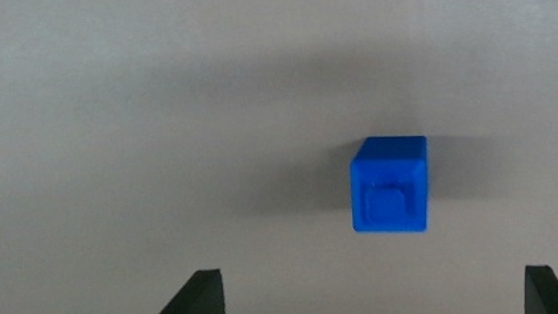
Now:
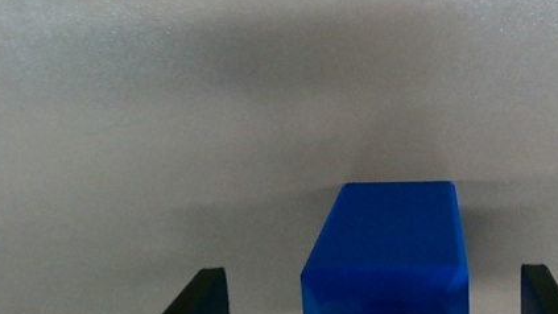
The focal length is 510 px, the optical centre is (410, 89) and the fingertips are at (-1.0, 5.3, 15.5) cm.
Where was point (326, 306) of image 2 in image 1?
[361, 176]
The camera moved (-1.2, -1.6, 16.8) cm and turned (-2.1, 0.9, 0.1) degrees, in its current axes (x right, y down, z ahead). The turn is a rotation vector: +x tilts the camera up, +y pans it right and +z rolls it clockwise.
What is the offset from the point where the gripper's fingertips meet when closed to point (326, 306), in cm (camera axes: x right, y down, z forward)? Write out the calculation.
In image 1: (361, 176)
Lens distortion: small
With the camera's turn undone = (361, 176) rotated by (2.1, -0.9, -0.1) degrees = (353, 157)
Shift in y = 157 − 306 = -149 px
Pixels from centre = 157 − 89 = 68 px
Depth = (focal length × move down − pixels from centre × move ahead) ÷ shift = (510 × (-1.6) − 68 × 16.8) ÷ (-149) = (-816 − 1142.4) ÷ (-149) = -1958.4 ÷ (-149) = 13.1 cm
Right of the camera = (x − centre x) × depth ÷ focal length = (326 − 410) × 13.1 ÷ 510 = -2.2 cm
Down from the camera = (y − centre y) × depth ÷ focal length = (306 − 89) × 13.1 ÷ 510 = 5.6 cm
From the fingertips = (right, down, depth) − fingertips = (-2.2, 5.6, 13.1) − (-1.0, 5.3, 15.5) = (-1.2, 0.3, -2.4) cm
Between the fingers? yes
